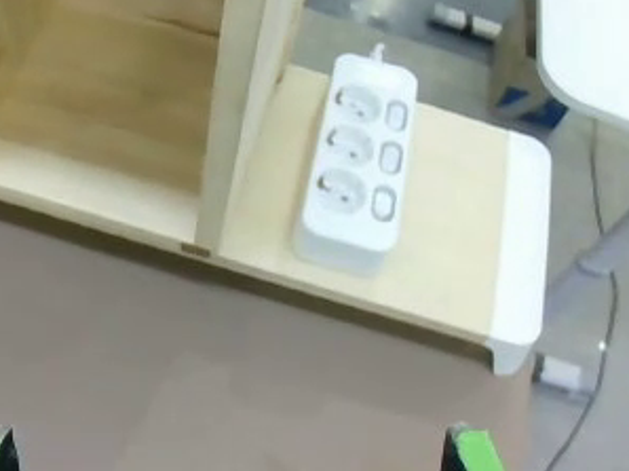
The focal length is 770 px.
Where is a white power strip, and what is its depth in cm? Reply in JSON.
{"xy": [349, 227], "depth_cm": 51.9}
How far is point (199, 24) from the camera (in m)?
0.60
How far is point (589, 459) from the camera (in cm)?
143.8
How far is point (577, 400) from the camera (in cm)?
150.5
